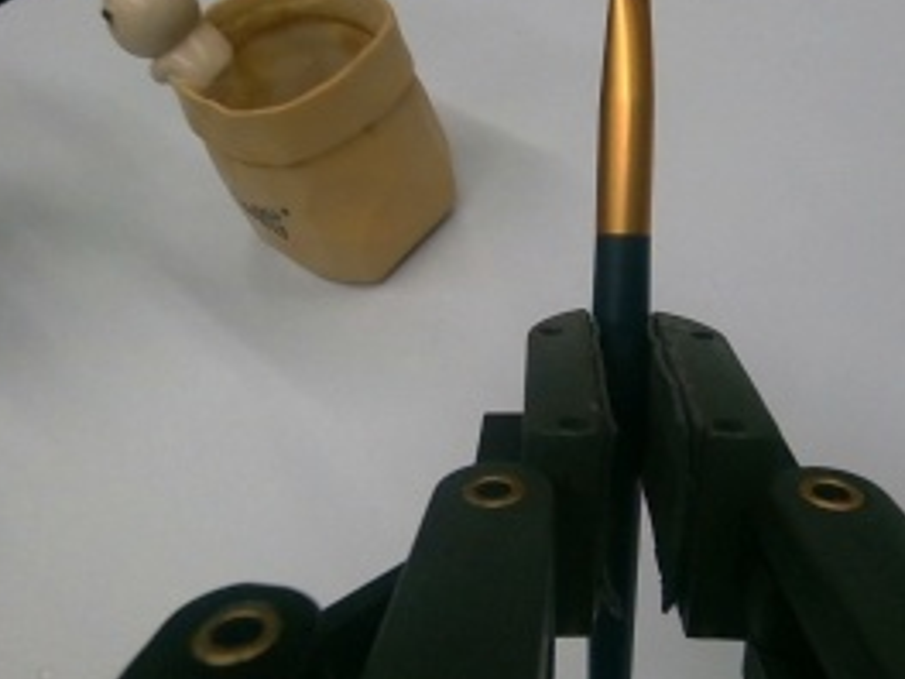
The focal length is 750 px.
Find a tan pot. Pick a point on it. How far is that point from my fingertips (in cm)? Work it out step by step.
Where the fingertips would meet: pixel (619, 403), depth ≈ 11.2 cm
Tan pot: pixel (313, 118), depth ≈ 21.0 cm
Ahead = object depth − fingertip depth = 21.0 − 11.2 = 9.8 cm
Right of the fingertips ≈ -7.9 cm
Down from the fingertips ≈ -7.5 cm
Total distance = √(ahead² + right² + down²) = √(9.8² + (-7.9)² + (-7.5)²) = 14.7 cm
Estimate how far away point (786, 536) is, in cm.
6.7
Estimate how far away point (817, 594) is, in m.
0.060
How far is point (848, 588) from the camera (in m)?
0.058
